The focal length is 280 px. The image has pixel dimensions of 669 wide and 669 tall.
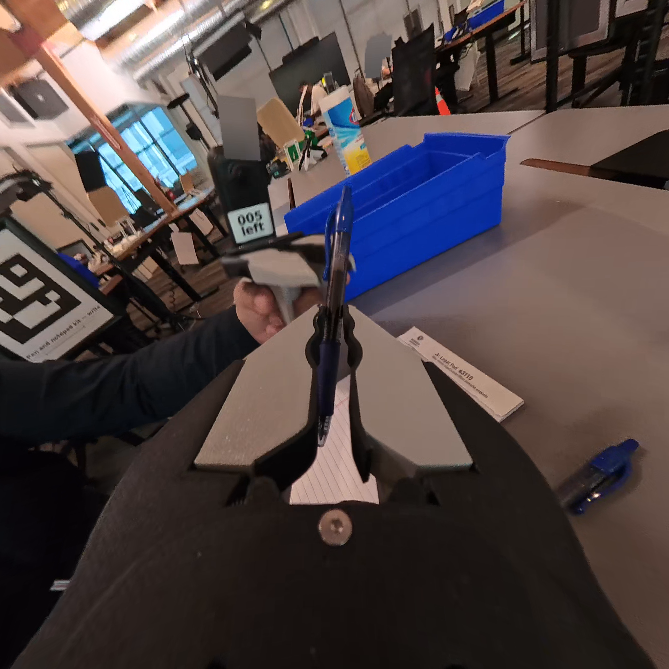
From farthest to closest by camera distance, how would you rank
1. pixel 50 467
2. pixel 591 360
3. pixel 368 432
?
pixel 50 467
pixel 591 360
pixel 368 432

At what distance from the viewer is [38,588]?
285 mm

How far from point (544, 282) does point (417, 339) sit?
0.134 metres

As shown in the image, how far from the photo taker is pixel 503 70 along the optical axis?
14.647ft

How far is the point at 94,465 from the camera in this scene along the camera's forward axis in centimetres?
176.9

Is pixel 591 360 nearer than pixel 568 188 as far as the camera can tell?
Yes

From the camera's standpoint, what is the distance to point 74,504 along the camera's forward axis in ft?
1.199

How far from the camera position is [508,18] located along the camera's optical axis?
310.0cm

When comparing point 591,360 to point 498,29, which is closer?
point 591,360

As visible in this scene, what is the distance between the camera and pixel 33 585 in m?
0.285

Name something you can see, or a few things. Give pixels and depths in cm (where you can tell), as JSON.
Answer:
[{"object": "notepad", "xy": [463, 376]}, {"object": "blue pen", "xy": [335, 253], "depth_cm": 15.4}, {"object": "wipes tub", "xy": [344, 133], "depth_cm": 77.2}, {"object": "grey table", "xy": [543, 289], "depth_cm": 27.1}, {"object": "blue bin", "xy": [416, 217], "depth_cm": 34.1}]

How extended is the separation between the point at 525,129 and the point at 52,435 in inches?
37.11

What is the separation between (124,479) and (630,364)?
0.933 ft

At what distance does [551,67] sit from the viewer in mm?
748

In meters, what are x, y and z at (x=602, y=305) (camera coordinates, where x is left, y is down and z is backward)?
(-0.223, -0.025, -0.234)

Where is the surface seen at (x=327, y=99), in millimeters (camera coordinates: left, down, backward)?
(19, -612, -731)

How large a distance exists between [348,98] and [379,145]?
0.351m

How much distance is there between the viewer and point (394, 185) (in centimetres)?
50.3
